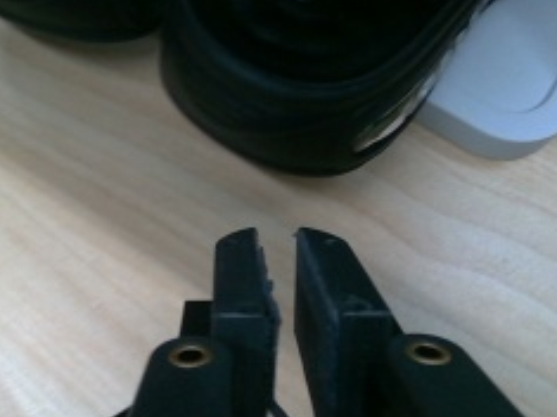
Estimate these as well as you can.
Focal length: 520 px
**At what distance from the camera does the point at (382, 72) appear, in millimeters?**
125 mm.

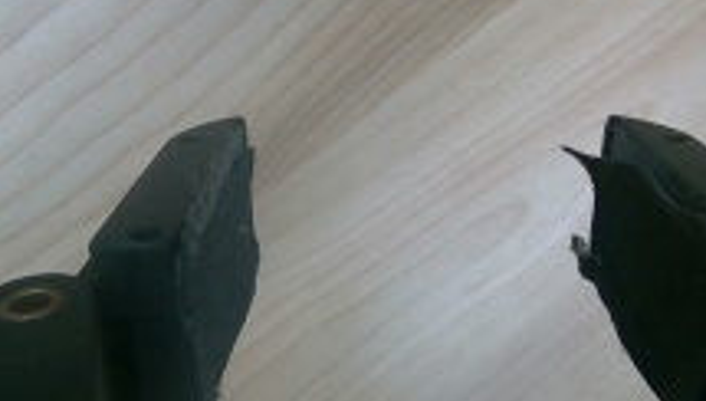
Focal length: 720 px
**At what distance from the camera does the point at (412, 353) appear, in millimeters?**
197 mm.

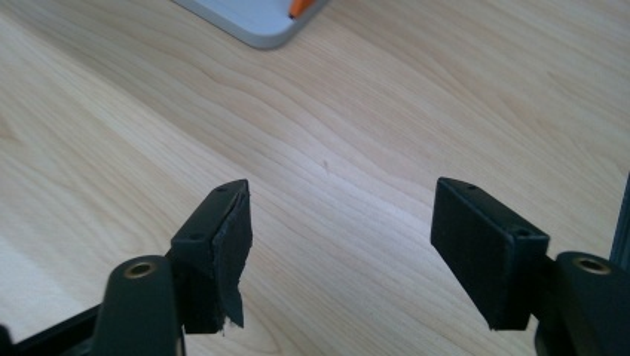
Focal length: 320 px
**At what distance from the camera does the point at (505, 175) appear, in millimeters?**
222 mm.

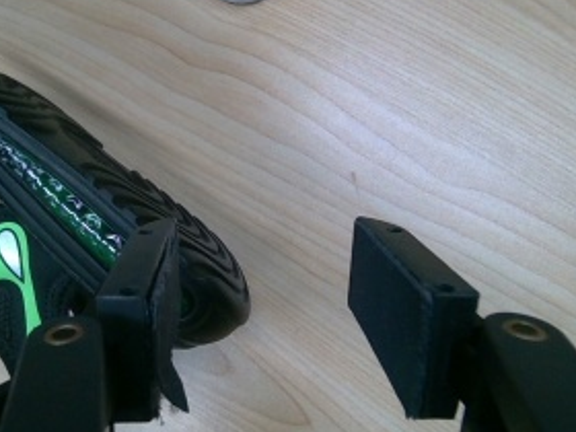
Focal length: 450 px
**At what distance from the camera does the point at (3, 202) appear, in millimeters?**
130 mm.

